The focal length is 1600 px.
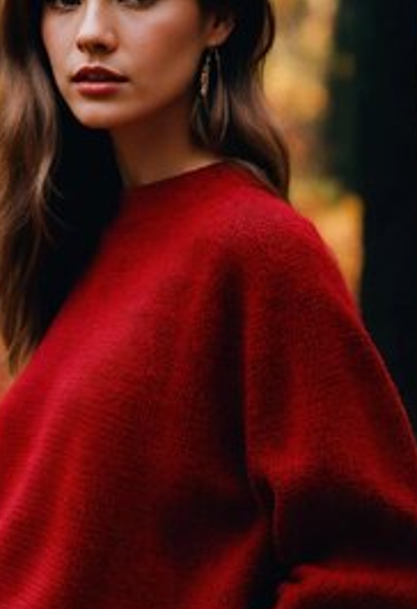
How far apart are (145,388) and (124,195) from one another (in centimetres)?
48

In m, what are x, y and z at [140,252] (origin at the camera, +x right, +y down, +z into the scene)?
(-0.11, -0.08, 2.61)

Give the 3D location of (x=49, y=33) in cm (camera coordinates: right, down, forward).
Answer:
(-27, -46, 270)

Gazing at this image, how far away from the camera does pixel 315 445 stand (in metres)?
2.28

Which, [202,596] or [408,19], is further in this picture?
[408,19]

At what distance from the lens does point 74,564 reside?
2.40m

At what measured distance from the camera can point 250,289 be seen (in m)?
2.35

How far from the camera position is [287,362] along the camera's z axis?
2314 millimetres

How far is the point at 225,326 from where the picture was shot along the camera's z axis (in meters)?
2.39

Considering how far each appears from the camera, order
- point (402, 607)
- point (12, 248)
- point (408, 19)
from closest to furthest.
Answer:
point (402, 607)
point (12, 248)
point (408, 19)

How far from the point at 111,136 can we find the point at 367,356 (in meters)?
0.81

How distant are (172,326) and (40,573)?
1.41ft

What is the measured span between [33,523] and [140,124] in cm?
69

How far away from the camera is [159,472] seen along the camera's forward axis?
93.4 inches

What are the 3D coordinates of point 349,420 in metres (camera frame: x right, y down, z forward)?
(0.20, 0.17, 2.31)

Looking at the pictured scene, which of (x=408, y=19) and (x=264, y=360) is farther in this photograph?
(x=408, y=19)

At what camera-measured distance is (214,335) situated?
7.81ft

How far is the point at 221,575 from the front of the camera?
2.36m

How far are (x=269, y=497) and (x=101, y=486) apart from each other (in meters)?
0.25

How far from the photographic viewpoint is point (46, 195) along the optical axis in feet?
9.46

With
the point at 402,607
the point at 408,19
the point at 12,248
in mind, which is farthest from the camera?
the point at 408,19

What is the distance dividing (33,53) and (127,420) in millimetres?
799

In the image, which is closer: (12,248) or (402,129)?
(12,248)
